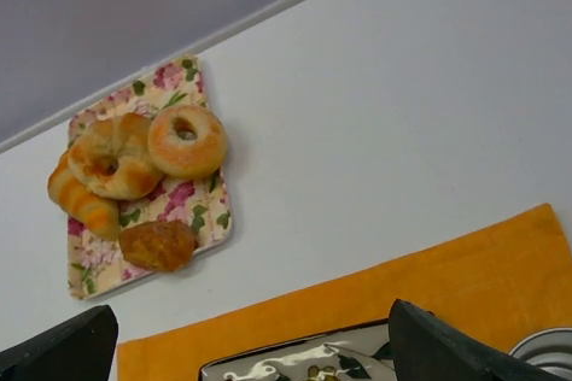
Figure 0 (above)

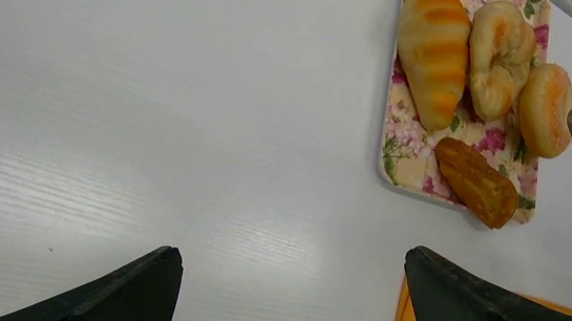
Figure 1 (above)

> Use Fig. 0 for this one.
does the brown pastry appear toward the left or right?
left
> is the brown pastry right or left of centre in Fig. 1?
right
